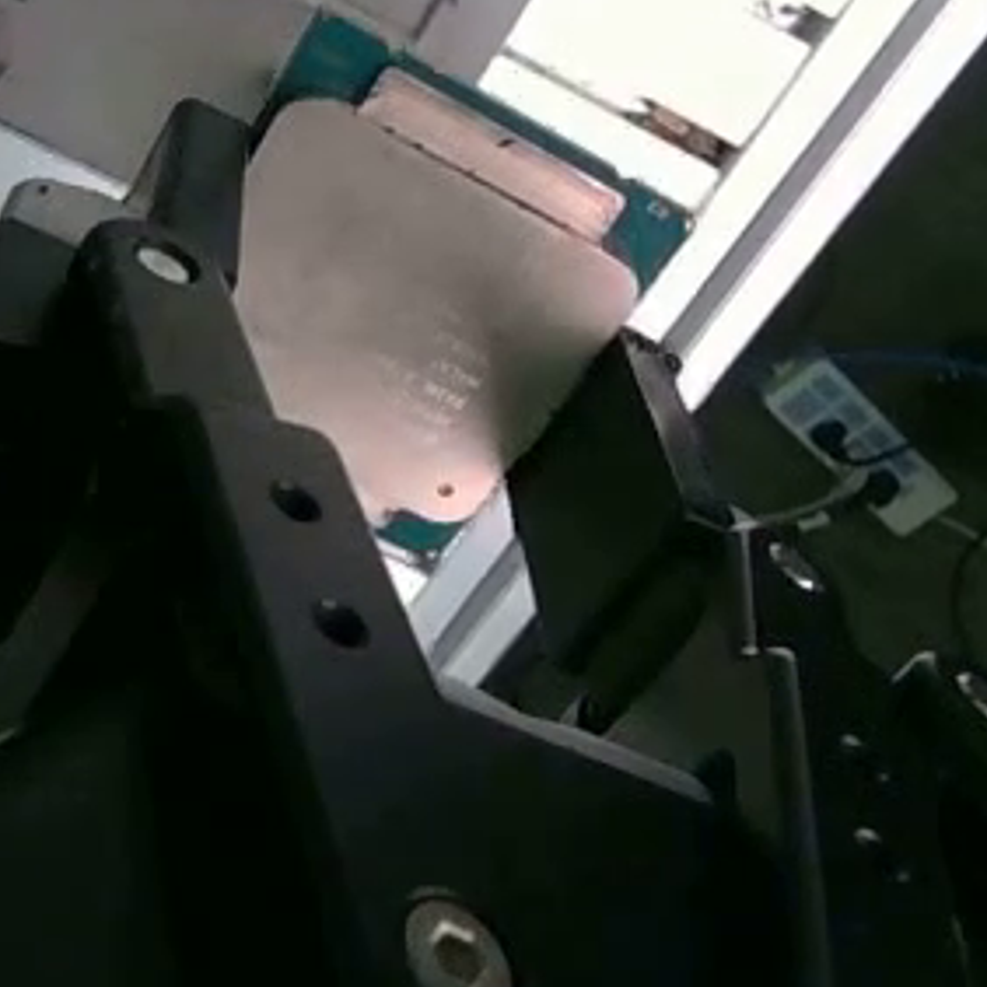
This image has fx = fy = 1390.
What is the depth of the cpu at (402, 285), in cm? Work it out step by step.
Actual size ≈ 4.3 cm
Edges: (249, 168), (558, 404)
Size in pixels = √((558 − 249)² + (404 − 168)²) = 389 px
Depth = focal length × actual size ÷ size in pixels = 1390 × 4.3 ÷ 389 = 15.4 cm
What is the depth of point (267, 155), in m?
0.137
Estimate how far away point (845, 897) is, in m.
0.080
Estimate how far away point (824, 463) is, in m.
1.369
